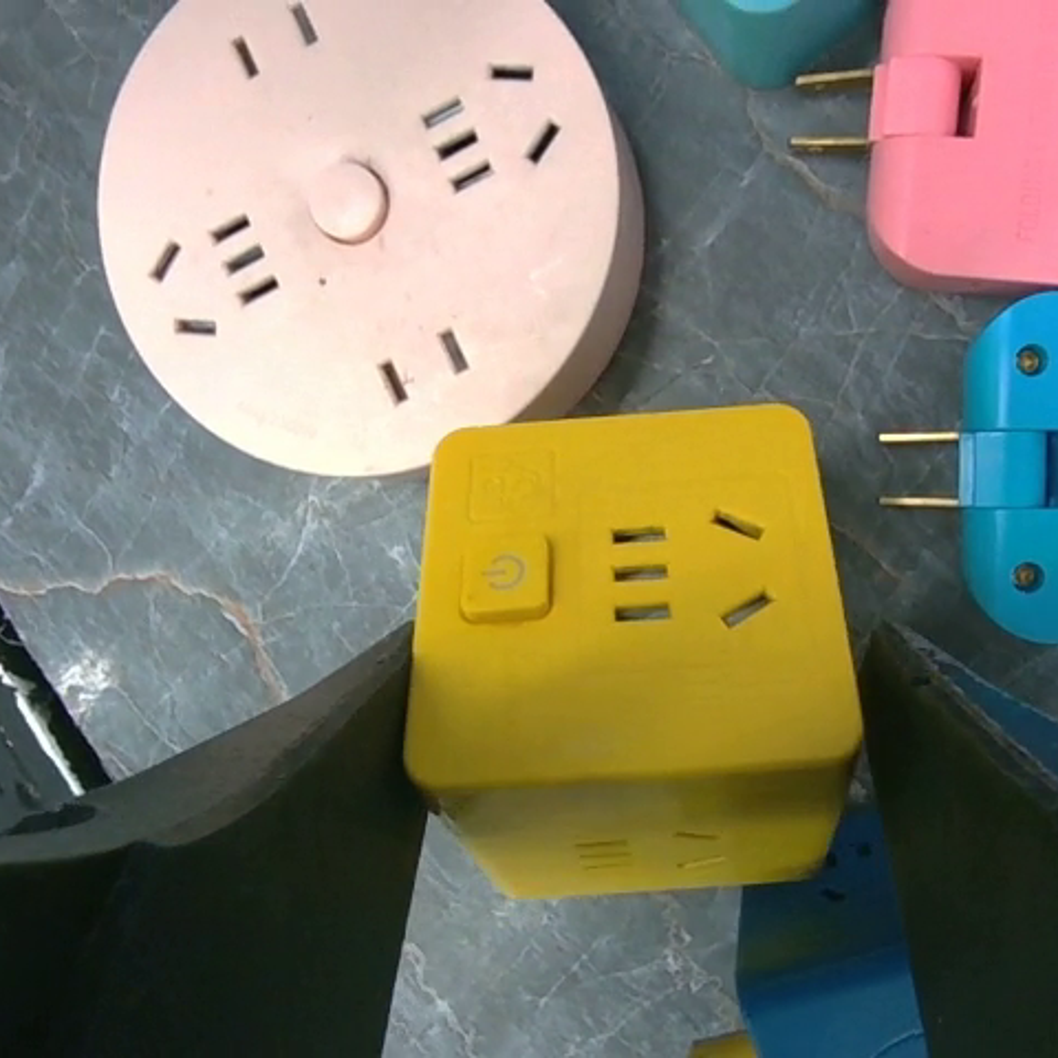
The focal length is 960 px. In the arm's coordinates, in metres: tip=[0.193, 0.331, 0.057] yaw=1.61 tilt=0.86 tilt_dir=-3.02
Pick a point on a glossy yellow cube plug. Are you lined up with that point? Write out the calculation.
Glossy yellow cube plug: at (638, 721)
Going straight down, the gripper lands at: (652, 639)
Offset right in the image ≈ 0.001 m
Offset up in the image ≈ -0.006 m
Image right, in the arm's axes = (cos(yaw), sin(yaw)) = (cos(1.61), sin(1.61)) = (-0.039, 0.999)
Image up, in the arm's axes = (-sin(yaw), cos(yaw)) = (-0.999, -0.039)
Move = offset right × image right + offset up × image up = 0.001 × (-0.039, 0.999) + (-0.006) × (-0.999, -0.039) = (0.006, 0.001) m
Goal = tip + move = (0.193, 0.331) + (0.006, 0.001) = (0.199, 0.332) m
Distance to move = √(0.006² + 0.001²) = 0.006 m
Lined up (within 0.02 m)? 0.006 < 0.02, so yes
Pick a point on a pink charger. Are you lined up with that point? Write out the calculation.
Pink charger: at (1041, 98)
Going straight down, the gripper lands at: (652, 639)
Offset right in the image ≈ 0.067 m
Offset up in the image ≈ 0.093 m
Image right, in the arm's axes = (cos(yaw), sin(yaw)) = (cos(1.61), sin(1.61)) = (-0.039, 0.999)
Image up, in the arm's axes = (-sin(yaw), cos(yaw)) = (-0.999, -0.039)
Move = offset right × image right + offset up × image up = 0.067 × (-0.039, 0.999) + 0.093 × (-0.999, -0.039) = (-0.096, 0.063) m
Goal = tip + move = (0.193, 0.331) + (-0.096, 0.063) = (0.097, 0.394) m
Distance to move = √((-0.096)² + 0.063²) = 0.115 m
Lined up (within 0.02 m)? 0.115 ≥ 0.02, so no
